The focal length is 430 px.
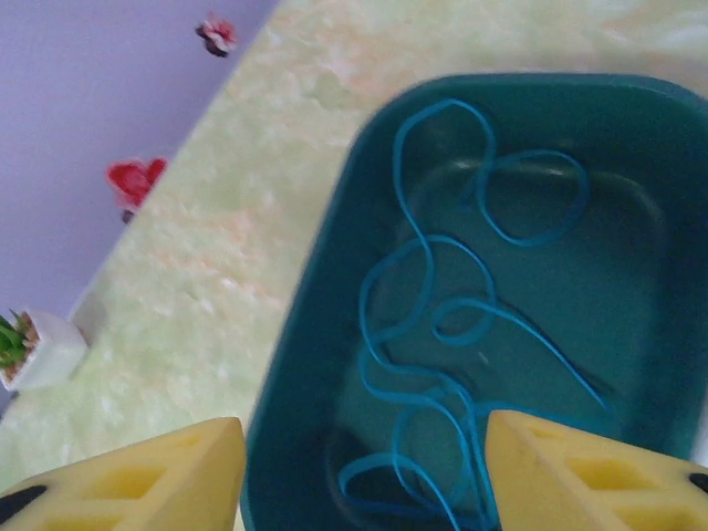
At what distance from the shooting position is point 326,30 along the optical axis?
1.169ft

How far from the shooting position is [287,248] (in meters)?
0.310

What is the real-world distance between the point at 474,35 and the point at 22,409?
49.8cm

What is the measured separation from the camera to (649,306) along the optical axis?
0.197 m

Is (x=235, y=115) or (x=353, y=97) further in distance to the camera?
(x=235, y=115)

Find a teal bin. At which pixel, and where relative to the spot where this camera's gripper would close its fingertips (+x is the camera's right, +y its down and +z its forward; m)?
(321, 277), offset (-0.020, -0.031, 0.127)

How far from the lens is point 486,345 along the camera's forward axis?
0.227 m

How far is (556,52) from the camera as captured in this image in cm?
26.0

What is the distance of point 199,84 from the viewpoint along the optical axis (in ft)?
1.505

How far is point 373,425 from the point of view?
9.52 inches

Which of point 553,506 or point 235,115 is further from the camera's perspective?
point 235,115

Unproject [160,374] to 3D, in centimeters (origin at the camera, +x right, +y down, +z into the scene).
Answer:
(-15.2, 8.4, 33.1)

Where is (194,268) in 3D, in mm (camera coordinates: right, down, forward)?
(-131, 2, 347)

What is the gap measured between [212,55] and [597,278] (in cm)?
42.9

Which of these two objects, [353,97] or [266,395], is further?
[353,97]

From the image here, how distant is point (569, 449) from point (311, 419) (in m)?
0.182

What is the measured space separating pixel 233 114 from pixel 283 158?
0.083 meters

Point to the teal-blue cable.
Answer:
(417, 398)

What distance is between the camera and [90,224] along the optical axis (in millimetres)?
451
